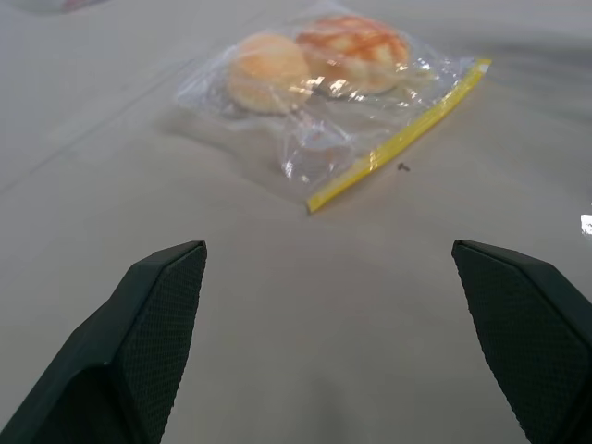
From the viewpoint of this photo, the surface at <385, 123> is 24.4 cm away.
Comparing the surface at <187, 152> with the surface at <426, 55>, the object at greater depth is the surface at <426, 55>.
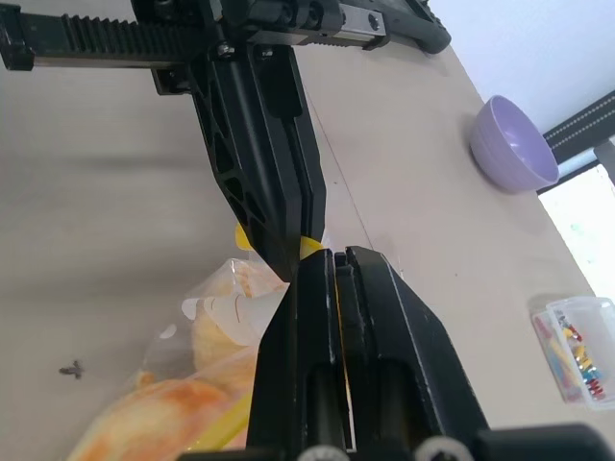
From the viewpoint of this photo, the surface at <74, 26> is 9.2 cm away.
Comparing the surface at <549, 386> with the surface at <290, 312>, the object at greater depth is the surface at <549, 386>.
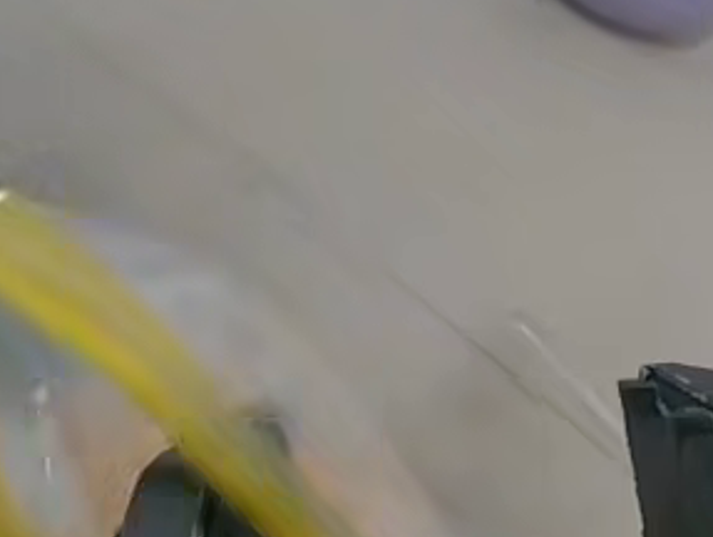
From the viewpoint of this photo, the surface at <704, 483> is 7.3 cm away.
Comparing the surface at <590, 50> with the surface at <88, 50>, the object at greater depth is the surface at <590, 50>.
